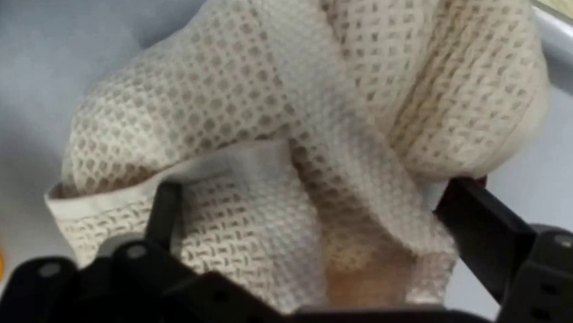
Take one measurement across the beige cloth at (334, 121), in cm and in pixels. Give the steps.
Physical span ≈ 12.2 cm
Endpoints: (121, 71), (502, 161)
Span in pixels = √((502 − 121)² + (161 − 71)²) = 391 px
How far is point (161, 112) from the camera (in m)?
0.148
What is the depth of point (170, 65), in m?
0.151
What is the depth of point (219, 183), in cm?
14.5
